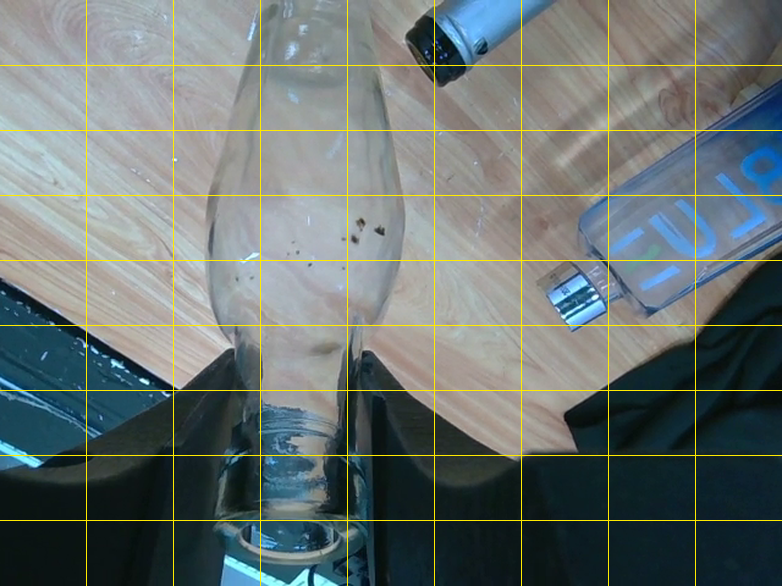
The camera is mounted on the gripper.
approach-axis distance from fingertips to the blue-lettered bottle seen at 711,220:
12 cm.
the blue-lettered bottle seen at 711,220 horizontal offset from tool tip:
20 cm to the right.
